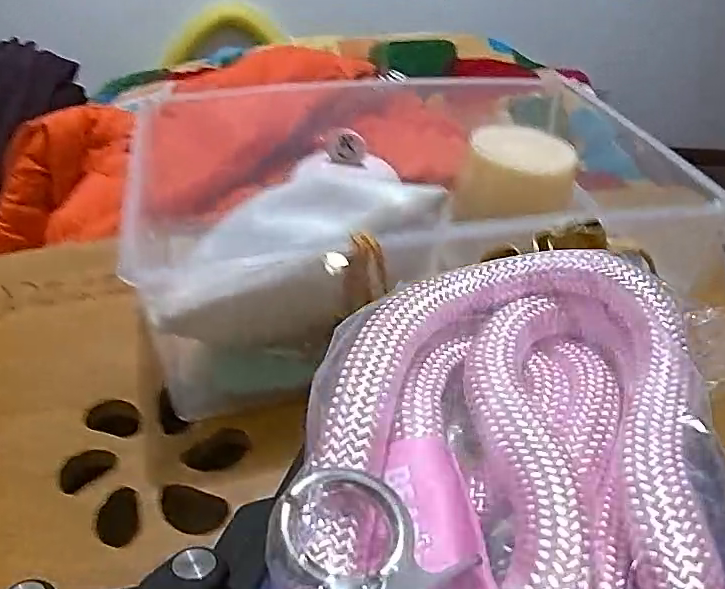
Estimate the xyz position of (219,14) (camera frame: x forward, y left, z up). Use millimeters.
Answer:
(1656, 458, 807)

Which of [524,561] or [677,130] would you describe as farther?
[677,130]

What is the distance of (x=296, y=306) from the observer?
0.21 m

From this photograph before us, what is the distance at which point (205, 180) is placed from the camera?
331 millimetres

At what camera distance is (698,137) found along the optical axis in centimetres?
225.3

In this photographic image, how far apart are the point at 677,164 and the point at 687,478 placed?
0.24 meters

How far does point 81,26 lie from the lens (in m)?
1.58

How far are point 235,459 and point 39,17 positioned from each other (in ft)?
6.01

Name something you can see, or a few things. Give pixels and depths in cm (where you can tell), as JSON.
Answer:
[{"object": "jar", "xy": [518, 174], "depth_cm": 26.2}, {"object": "clear plastic bag", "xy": [517, 491]}, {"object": "wooden table", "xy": [7, 421], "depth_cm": 22.6}]

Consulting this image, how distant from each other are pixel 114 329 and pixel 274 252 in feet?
0.40

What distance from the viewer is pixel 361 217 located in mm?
209

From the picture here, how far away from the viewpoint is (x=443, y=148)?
1.180 ft

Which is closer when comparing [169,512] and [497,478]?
[497,478]

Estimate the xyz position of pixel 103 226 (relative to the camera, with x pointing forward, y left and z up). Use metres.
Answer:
(0.379, 0.173, 0.043)

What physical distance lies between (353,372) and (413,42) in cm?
105.8

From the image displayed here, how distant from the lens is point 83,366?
25.3 cm

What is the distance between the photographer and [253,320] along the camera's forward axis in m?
0.21

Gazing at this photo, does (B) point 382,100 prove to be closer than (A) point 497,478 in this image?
No
